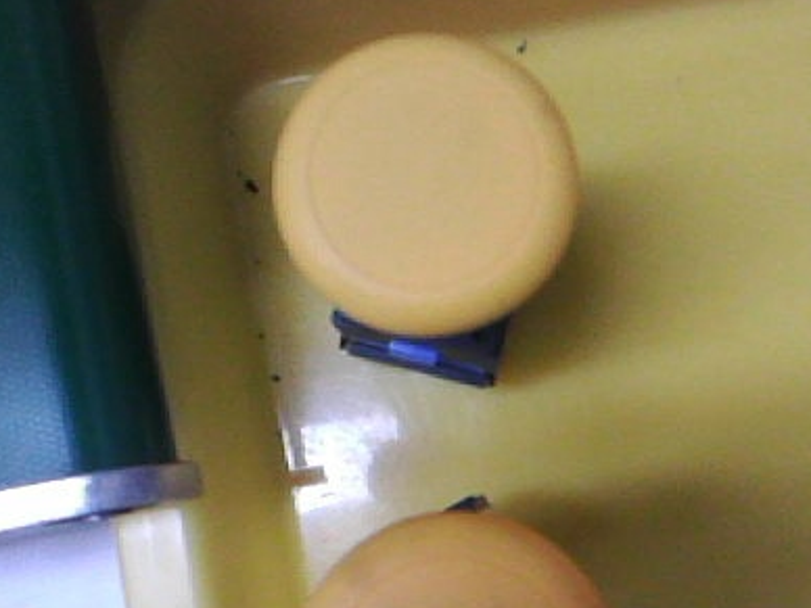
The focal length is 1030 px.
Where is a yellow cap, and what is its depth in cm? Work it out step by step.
Location: (425, 161)
Endpoints: (274, 185), (575, 185)
Apparent span = 575 - 274 = 301 px
Physical span ≈ 3.9 cm
Distance = focal length × physical span / apparent span = 1030 × 3.9 / 301 = 13.3 cm
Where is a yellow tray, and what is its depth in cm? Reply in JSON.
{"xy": [809, 402], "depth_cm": 20.6}
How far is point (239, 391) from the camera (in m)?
0.193
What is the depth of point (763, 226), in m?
0.209
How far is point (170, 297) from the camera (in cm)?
17.1
